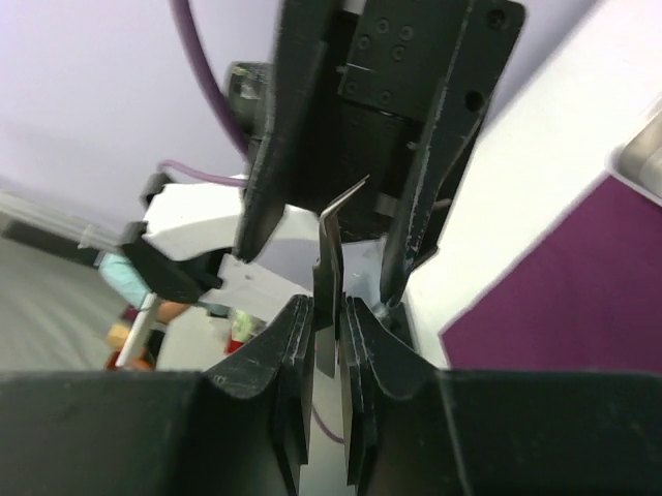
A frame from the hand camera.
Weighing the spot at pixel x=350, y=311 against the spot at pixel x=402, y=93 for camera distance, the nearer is the spot at pixel x=350, y=311.
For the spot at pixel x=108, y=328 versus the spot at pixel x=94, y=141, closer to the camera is the spot at pixel x=94, y=141.
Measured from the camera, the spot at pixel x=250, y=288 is 50 cm away.
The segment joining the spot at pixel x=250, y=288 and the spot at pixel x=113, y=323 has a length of 235 cm.
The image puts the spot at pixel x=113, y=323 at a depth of 246 cm.
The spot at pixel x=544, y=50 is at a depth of 64 cm.
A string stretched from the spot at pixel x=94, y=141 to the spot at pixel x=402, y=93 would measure 68 cm.
